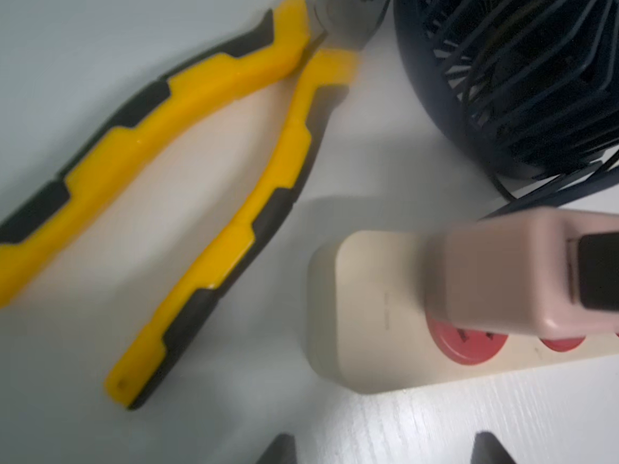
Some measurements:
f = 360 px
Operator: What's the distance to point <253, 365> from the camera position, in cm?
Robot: It's 11.9cm away.
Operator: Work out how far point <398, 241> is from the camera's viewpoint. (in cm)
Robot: 10.8cm, roughly.
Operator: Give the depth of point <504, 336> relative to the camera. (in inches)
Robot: Looks like 4.4in.
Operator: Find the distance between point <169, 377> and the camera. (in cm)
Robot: 11.3cm from the camera.
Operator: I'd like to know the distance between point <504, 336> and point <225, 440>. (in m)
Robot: Around 0.095m.
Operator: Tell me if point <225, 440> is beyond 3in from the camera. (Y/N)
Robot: Y.
